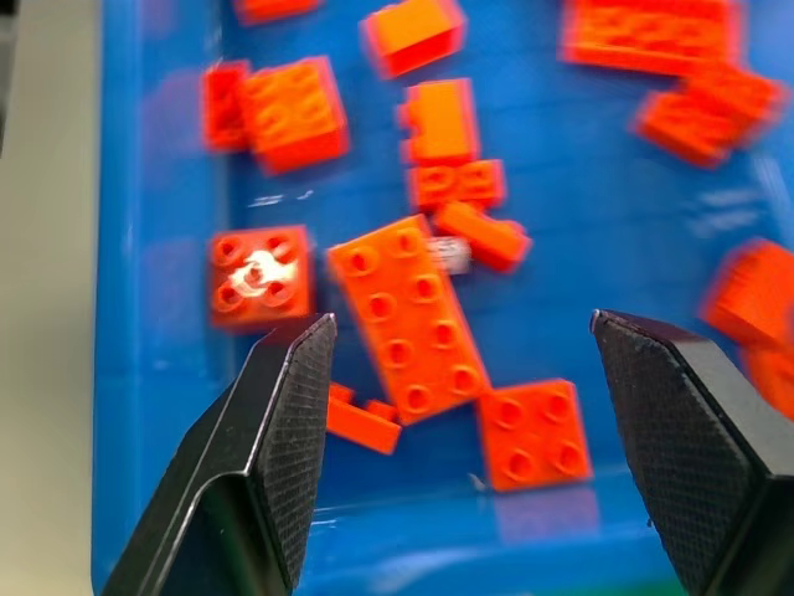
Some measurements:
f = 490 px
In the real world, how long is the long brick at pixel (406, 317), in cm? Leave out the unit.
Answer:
5.9
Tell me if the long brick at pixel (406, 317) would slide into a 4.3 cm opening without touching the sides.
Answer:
Yes
